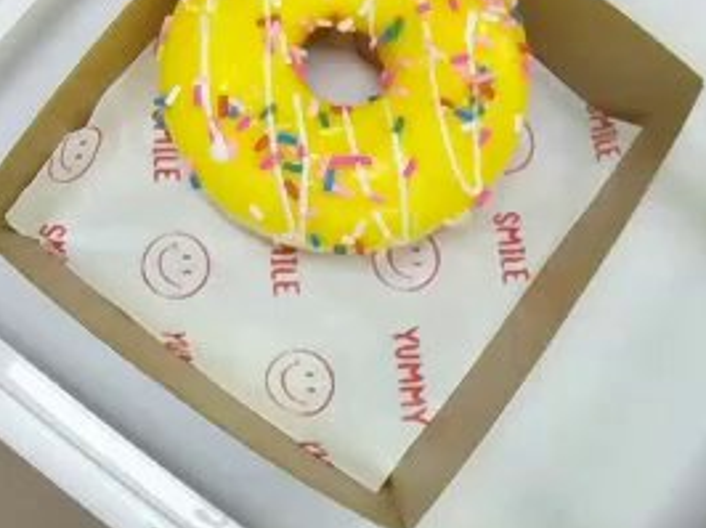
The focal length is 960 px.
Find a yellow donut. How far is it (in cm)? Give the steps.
Position in the image: (317, 176)
Endpoints: (160, 76), (526, 76)
Size in pixels = 526 - 160 = 366 px
True size ~ 8.9 cm
Distance = focal length * true size / size in pixels = 960 * 8.9 / 366 = 23.3 cm
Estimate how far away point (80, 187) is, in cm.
23.2
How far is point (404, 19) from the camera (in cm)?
22.8
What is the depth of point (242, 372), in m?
0.238
